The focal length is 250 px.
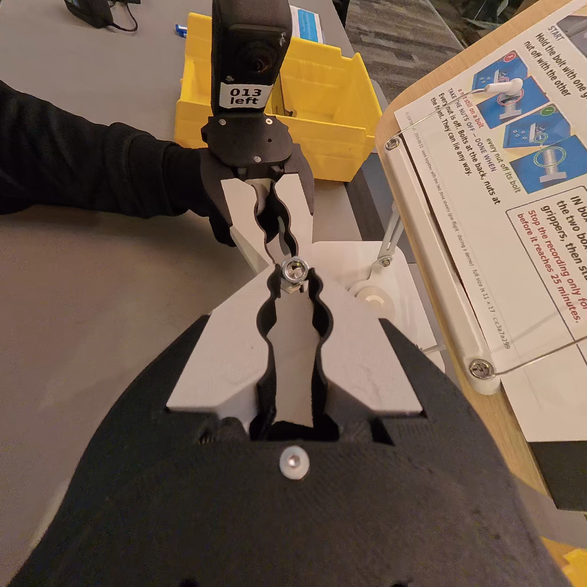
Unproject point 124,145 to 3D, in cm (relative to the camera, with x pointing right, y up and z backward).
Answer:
(-17.9, 15.7, -26.1)

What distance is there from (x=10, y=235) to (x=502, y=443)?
1.652 ft

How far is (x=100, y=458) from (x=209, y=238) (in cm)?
32.0

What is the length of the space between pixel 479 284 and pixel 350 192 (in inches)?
12.81

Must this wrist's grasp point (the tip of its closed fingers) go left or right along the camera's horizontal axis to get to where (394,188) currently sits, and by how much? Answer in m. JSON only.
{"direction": "right", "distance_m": 0.090}

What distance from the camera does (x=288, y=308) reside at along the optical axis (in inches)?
12.87

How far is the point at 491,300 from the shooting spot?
0.161m

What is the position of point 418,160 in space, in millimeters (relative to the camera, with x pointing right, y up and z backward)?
(108, 115, -213)

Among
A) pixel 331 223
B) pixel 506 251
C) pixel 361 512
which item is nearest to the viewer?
pixel 361 512

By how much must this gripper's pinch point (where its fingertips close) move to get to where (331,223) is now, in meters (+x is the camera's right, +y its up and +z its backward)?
(0.061, 0.099, -0.249)

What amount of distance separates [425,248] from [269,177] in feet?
0.469

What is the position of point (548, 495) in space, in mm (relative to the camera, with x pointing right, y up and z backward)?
(137, -108, -132)

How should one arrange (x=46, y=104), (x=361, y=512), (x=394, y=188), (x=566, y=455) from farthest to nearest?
1. (x=46, y=104)
2. (x=394, y=188)
3. (x=566, y=455)
4. (x=361, y=512)

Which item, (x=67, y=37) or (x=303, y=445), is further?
(x=67, y=37)

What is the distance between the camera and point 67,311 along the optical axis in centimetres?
27.0

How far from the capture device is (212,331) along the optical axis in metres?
0.087

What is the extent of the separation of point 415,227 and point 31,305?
38.7 cm

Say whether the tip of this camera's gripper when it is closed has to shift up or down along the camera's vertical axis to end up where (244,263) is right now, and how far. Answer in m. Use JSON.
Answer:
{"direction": "up", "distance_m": 0.027}

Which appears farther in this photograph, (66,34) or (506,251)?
(66,34)

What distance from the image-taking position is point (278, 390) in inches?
11.18

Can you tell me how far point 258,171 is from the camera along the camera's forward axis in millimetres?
212

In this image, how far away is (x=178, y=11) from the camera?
0.572 m

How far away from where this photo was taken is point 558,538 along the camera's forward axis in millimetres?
285

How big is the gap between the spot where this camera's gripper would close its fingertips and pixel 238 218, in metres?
0.072

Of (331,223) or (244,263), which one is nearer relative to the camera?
(244,263)

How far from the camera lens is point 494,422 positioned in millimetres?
152

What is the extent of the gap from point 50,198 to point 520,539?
1.411 feet
